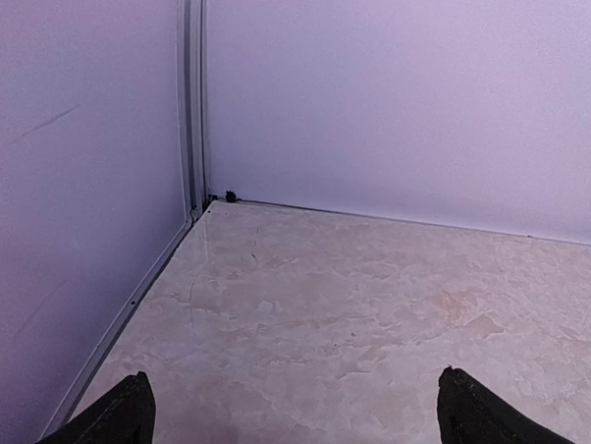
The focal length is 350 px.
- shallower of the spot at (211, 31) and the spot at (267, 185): spot at (211, 31)
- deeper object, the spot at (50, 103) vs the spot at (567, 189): spot at (567, 189)
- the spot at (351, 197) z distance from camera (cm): 50.1
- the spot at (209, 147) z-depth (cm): 49.2
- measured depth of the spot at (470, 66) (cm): 38.6
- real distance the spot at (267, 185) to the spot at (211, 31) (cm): 23.6
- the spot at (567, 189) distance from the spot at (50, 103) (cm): 66.8
